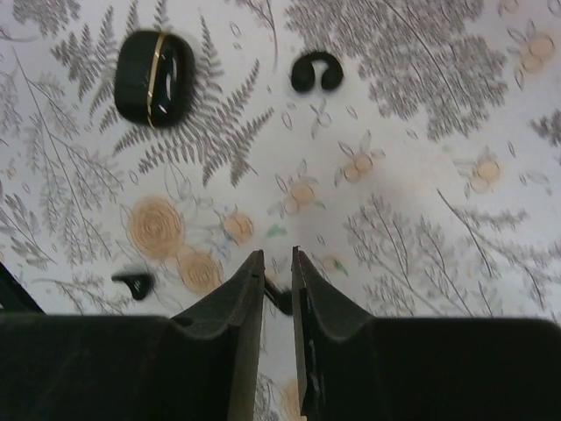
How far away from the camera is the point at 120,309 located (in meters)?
0.234

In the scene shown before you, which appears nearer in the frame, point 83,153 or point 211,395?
point 211,395

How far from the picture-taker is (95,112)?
22.2 centimetres

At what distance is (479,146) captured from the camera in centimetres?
16.9

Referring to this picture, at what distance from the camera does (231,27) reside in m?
0.194

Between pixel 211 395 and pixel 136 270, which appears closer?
pixel 211 395

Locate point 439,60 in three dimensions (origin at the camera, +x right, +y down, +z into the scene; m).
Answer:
(0.079, -0.076, 0.170)

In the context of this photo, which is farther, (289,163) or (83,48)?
(83,48)

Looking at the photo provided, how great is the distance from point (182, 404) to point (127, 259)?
208mm

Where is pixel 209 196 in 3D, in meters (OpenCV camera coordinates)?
(-0.043, -0.011, 0.208)

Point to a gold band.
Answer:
(152,76)

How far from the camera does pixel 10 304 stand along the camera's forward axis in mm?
263

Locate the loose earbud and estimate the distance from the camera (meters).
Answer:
(133, 282), 0.216 meters

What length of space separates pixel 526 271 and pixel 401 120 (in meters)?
0.098

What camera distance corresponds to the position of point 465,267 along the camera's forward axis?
6.96 inches

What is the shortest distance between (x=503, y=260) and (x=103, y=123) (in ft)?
0.809

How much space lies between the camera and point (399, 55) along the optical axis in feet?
0.571

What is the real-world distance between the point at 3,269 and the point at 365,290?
10.46 inches

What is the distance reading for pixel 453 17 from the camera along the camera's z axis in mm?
166
